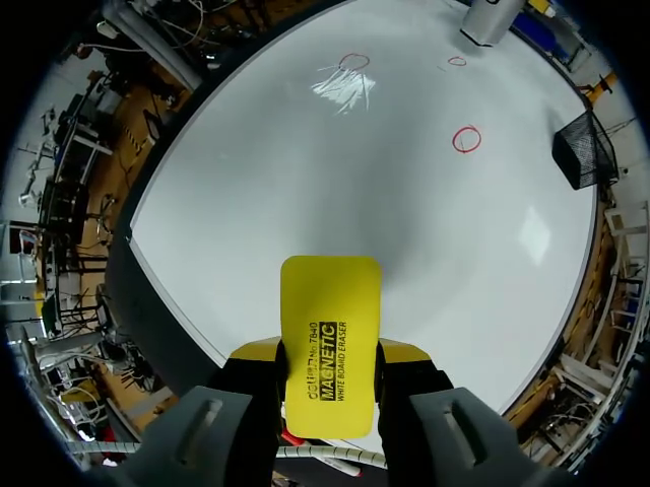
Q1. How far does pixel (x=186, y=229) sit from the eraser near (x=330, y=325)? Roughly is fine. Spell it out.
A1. twenty-one centimetres

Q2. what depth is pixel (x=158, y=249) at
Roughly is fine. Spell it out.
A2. twenty-one centimetres

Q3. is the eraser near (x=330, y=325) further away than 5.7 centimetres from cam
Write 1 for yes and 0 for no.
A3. 1

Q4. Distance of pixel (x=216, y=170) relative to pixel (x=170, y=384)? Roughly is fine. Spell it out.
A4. thirty-two centimetres

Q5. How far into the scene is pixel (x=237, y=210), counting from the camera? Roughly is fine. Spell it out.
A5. twenty centimetres

